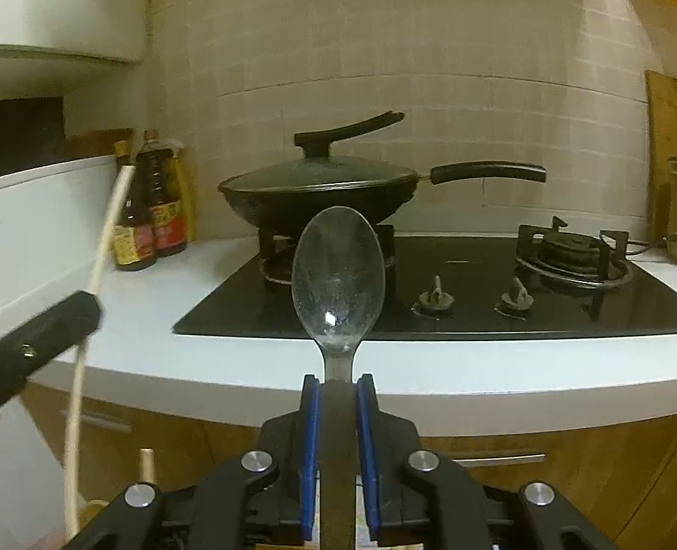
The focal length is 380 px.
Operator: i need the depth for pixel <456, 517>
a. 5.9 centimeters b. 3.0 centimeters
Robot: a
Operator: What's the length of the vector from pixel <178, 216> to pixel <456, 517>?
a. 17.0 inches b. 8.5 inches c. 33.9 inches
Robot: c
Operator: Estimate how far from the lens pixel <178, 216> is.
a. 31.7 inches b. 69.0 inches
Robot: a
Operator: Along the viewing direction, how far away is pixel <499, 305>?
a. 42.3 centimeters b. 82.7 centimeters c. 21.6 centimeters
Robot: a
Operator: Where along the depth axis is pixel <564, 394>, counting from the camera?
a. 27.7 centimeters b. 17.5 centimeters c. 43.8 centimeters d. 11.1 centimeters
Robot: a
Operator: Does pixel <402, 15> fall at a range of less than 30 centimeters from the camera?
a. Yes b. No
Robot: b
